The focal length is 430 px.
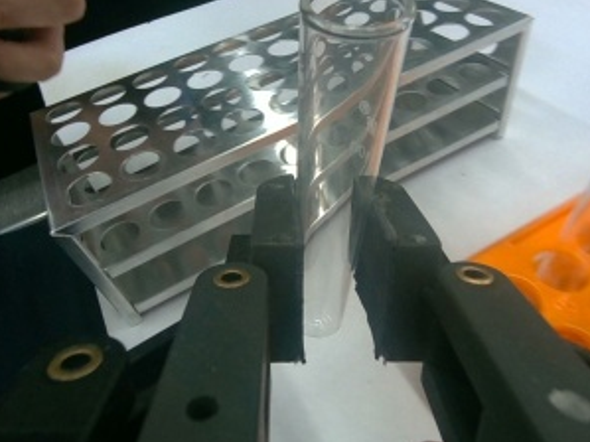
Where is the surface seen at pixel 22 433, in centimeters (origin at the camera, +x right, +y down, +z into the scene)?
(-2.9, 2.3, 4.6)

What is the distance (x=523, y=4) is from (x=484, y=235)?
10.79 inches

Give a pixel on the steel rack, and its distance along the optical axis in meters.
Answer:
[204,129], 0.189 meters

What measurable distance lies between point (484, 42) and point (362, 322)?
149 mm

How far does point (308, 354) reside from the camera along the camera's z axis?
7.47 inches

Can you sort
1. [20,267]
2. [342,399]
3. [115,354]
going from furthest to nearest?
[20,267] → [342,399] → [115,354]

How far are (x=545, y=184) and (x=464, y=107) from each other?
0.06 m

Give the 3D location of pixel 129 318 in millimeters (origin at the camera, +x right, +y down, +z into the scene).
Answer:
(-80, 47, 207)

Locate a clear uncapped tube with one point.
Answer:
(332, 166)

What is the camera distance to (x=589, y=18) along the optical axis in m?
0.35

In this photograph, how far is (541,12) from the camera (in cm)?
36.2

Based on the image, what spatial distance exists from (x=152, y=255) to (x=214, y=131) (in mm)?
62

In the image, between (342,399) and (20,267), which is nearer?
(342,399)

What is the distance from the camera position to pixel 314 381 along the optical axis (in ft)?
0.60

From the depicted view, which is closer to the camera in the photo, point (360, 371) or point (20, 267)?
point (360, 371)

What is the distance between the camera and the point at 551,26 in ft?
1.13

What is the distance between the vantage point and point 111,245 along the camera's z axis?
0.19 metres

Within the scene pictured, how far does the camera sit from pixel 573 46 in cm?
32.3

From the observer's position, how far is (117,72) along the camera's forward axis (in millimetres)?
373
